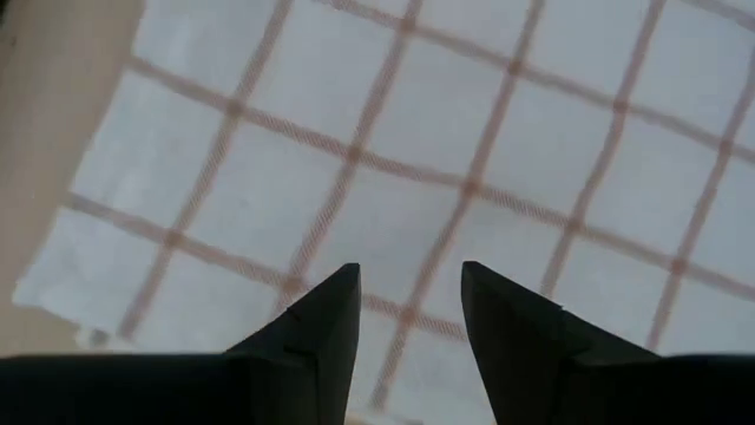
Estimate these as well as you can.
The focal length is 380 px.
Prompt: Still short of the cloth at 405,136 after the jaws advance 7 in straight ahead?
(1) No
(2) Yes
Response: (1)

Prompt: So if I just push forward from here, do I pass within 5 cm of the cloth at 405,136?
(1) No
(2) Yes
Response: (2)

